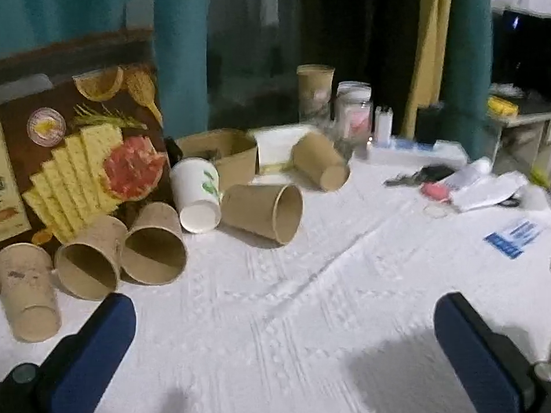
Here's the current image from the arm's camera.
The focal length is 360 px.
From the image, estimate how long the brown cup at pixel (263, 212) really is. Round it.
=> It's about 10 cm long.
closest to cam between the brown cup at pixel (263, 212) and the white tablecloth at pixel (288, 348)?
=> The white tablecloth is closest.
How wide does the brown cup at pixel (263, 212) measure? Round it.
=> Looks like 6 cm.
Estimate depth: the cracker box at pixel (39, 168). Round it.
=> Its depth is about 32 cm.
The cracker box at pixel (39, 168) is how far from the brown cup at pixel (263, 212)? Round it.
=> About 26 cm.
